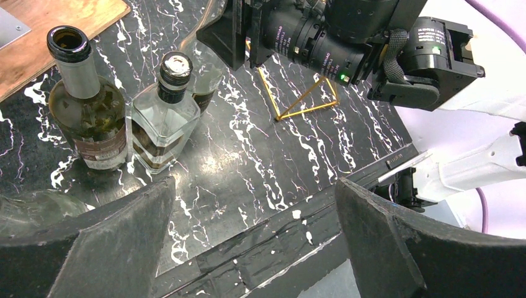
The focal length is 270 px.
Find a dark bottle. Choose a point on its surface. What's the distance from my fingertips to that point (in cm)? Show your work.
Where the fingertips would meet: at (253, 183), depth ≈ 14.9 cm
Dark bottle: at (86, 100), depth ≈ 26.3 cm
Forward = object depth − fingertip depth = 26.3 − 14.9 = 11.4 cm
Right of the fingertips ≈ -16.8 cm
Down from the fingertips ≈ -6.8 cm
Total distance = √(forward² + right² + down²) = √(11.4² + (-16.8)² + (-6.8)²) = 21.4 cm
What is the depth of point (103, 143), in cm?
32.0
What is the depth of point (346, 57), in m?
0.24
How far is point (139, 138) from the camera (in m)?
0.37
